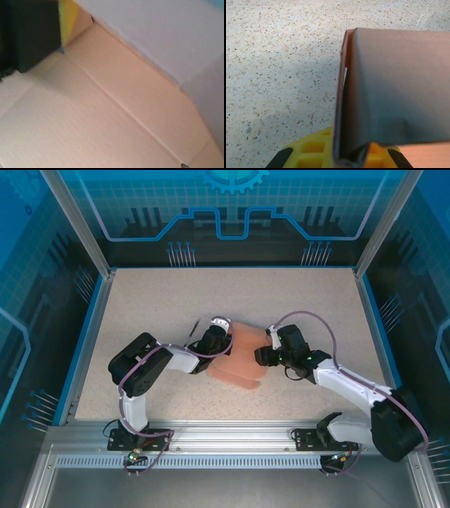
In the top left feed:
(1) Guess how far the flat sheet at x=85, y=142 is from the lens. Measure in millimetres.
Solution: approx. 222 mm
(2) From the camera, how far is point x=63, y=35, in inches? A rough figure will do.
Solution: approx. 9 in
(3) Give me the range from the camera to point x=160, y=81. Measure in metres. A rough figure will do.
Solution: approx. 0.22 m
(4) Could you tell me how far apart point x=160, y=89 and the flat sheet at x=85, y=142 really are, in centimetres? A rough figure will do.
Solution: approx. 7 cm
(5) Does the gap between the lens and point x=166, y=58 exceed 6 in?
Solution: no
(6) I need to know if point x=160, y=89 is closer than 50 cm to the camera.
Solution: yes
